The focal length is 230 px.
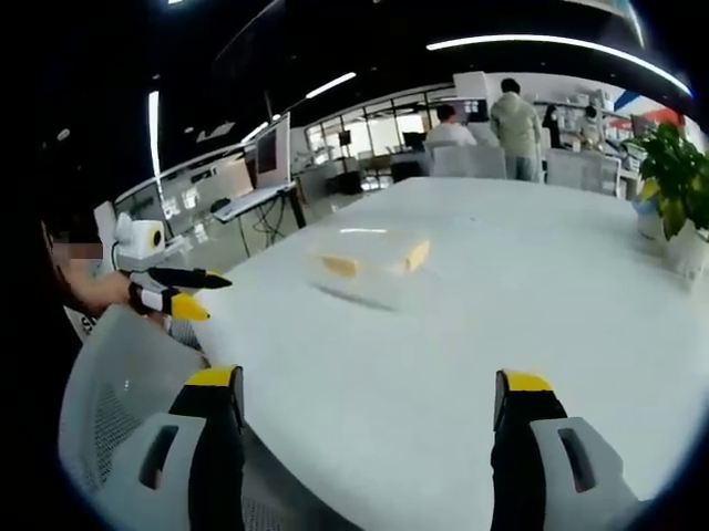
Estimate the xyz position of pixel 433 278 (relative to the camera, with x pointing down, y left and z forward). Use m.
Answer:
(0.014, -0.110, 0.360)

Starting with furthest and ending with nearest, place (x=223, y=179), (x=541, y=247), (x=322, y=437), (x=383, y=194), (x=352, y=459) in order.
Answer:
(x=223, y=179), (x=383, y=194), (x=541, y=247), (x=322, y=437), (x=352, y=459)

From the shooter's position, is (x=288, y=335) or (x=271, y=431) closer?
(x=271, y=431)

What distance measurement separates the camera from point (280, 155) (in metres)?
0.695

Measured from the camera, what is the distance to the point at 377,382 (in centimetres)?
22.1

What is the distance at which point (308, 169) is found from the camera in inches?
191.94

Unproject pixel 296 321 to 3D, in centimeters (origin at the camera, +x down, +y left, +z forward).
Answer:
(7.8, 10.1, 33.6)

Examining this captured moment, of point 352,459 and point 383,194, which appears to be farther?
point 383,194

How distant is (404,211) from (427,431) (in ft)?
2.046

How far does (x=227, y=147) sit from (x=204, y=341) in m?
6.188

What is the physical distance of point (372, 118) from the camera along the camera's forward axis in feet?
16.271

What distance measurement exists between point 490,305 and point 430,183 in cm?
87.6

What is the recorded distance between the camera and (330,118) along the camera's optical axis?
200.71 inches

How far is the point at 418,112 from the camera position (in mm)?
4645

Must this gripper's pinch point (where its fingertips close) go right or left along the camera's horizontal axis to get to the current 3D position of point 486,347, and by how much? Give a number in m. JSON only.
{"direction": "right", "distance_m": 0.123}

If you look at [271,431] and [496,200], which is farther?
[496,200]

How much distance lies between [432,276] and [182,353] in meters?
0.413

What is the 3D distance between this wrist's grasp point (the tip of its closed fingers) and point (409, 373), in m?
0.114

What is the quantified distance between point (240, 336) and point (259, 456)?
0.203 meters

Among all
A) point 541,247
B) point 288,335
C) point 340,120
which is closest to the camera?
point 288,335

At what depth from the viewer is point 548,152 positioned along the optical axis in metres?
1.143

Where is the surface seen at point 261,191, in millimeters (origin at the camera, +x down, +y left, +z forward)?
(-281, 371, 764)

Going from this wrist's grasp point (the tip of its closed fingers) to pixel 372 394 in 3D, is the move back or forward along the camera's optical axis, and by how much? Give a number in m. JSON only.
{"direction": "forward", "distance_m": 0.082}

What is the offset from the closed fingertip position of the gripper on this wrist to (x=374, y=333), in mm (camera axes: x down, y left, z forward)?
(25, -2, 156)

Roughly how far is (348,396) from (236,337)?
0.219 metres

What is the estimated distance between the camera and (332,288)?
0.395m

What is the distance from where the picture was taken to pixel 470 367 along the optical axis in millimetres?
208
